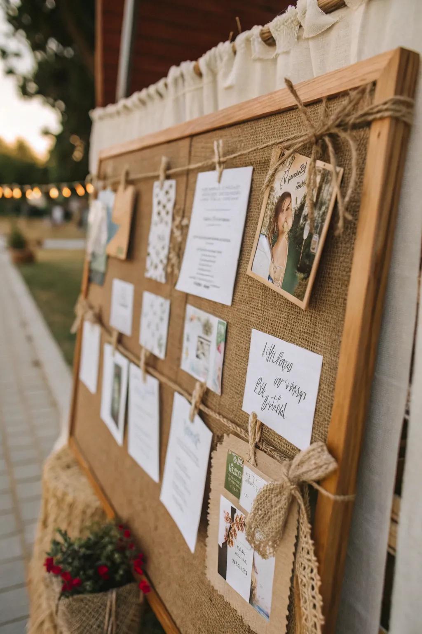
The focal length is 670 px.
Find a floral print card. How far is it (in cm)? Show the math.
Pixel: (160, 229)
Edge pixels: (155, 279), (165, 180)
Span in the image = √((165 − 155)² + (279 − 180)²) = 100 px
Actual span ≈ 14.5 cm
Depth = focal length × actual span ÷ span in the image = 670 × 14.5 ÷ 100 = 97.2 cm
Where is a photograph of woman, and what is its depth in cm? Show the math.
Pixel: (293, 230)
Edge pixels: (280, 293), (307, 157)
Span in the image = √((307 − 280)² + (293 − 157)²) = 139 px
Actual span ≈ 14.2 cm
Depth = focal length × actual span ÷ span in the image = 670 × 14.2 ÷ 139 = 68.4 cm
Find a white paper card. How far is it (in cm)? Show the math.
Pixel: (186, 469)
Edge pixels: (186, 400), (190, 550)
Span in the image = √((190 − 186)² + (550 − 400)²) = 150 px
Actual span ≈ 19.6 cm
Depth = focal length × actual span ÷ span in the image = 670 × 19.6 ÷ 150 = 87.5 cm
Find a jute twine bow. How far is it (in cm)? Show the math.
Pixel: (340, 131)
Edge pixels: (263, 190), (395, 95)
Span in the image = √((395 − 263)² + (190 − 95)²) = 163 px
Actual span ≈ 15.2 cm
Depth = focal length × actual span ÷ span in the image = 670 × 15.2 ÷ 163 = 62.5 cm
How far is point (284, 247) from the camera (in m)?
0.693
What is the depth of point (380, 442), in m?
0.649
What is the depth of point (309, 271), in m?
0.657
